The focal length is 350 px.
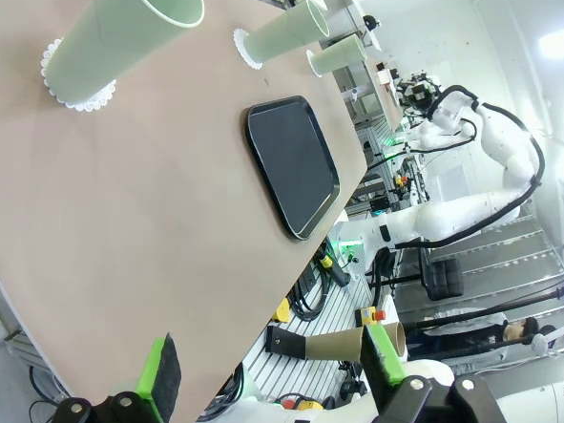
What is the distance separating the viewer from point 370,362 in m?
0.123

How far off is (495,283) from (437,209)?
3.511m

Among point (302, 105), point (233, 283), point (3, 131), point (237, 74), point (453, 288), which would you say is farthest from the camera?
point (453, 288)

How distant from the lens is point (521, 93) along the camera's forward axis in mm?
3423

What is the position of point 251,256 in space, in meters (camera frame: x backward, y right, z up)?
(-0.506, -0.045, -0.066)

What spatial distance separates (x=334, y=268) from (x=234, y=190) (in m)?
0.591

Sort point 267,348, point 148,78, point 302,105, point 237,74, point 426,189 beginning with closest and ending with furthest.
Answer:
point 148,78 < point 237,74 < point 267,348 < point 302,105 < point 426,189

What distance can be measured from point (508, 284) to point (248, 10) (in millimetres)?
4203

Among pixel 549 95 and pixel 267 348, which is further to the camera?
pixel 549 95

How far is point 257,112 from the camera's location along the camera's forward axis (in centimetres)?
61.3

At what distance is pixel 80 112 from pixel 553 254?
15.681ft

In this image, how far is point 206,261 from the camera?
0.423m

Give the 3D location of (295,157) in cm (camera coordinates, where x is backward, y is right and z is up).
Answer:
(-71.4, 2.8, 11.3)

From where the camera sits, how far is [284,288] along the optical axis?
56.2 cm

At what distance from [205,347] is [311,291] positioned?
0.592 m

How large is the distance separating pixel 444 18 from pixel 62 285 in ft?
16.033

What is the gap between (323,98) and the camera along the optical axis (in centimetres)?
98.7

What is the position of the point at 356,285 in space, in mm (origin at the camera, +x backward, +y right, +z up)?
(-1250, 277, -272)

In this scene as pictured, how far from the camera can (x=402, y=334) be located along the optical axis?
77.4cm

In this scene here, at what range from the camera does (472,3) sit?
3.447m

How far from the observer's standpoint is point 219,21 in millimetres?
589

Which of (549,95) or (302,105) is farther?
(549,95)

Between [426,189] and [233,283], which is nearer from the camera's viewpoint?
[233,283]
